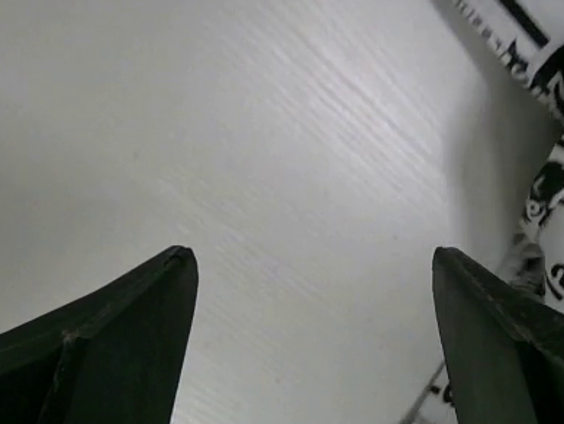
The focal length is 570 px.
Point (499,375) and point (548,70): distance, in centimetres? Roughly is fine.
about 24 centimetres
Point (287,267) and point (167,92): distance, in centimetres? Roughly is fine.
about 10 centimetres
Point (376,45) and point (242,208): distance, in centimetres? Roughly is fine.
about 10 centimetres
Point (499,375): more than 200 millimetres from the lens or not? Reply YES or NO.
NO
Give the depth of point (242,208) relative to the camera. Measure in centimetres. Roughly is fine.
about 27 centimetres
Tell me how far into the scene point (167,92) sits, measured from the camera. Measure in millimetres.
about 242 millimetres
